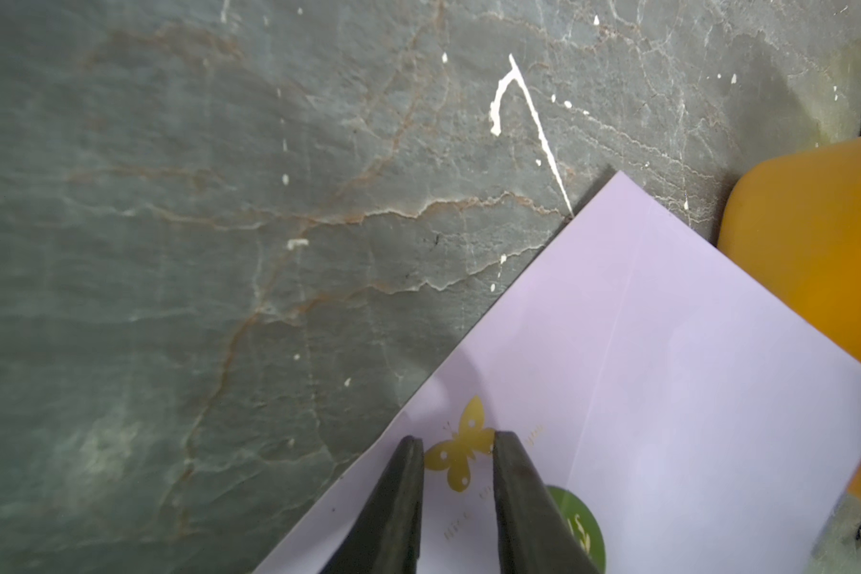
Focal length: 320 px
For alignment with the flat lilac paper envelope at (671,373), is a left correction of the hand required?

No.

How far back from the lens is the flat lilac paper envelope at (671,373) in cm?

13.6

